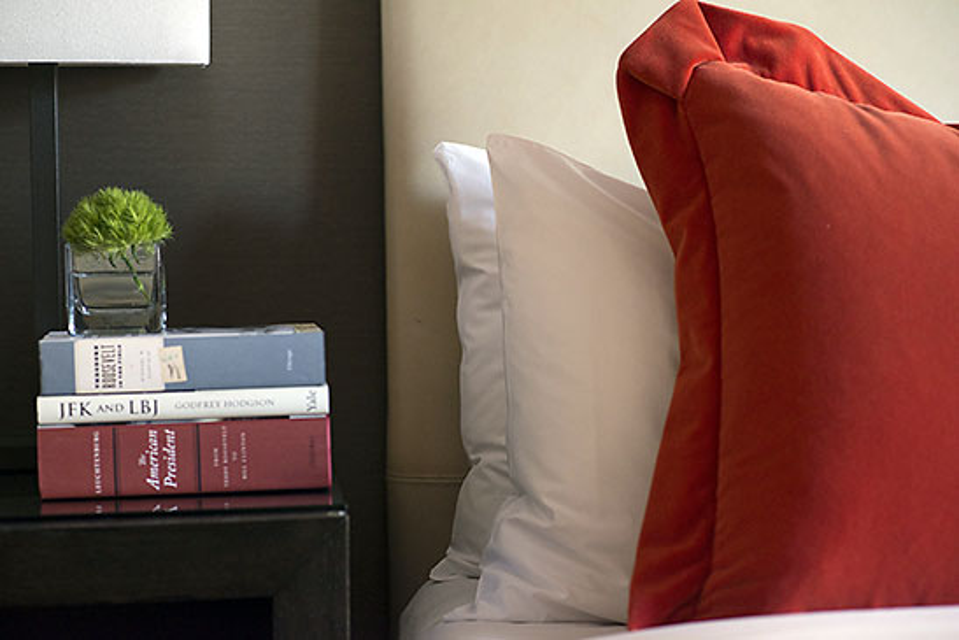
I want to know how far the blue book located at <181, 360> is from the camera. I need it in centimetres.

Roughly 136.1 centimetres.

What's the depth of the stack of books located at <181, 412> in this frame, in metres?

1.353 metres or so.

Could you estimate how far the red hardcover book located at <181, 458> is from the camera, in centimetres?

134.7 centimetres or so.

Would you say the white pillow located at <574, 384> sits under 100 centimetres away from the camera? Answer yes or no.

No

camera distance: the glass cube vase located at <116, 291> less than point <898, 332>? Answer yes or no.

No

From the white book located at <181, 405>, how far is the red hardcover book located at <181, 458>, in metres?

0.043 metres or so.

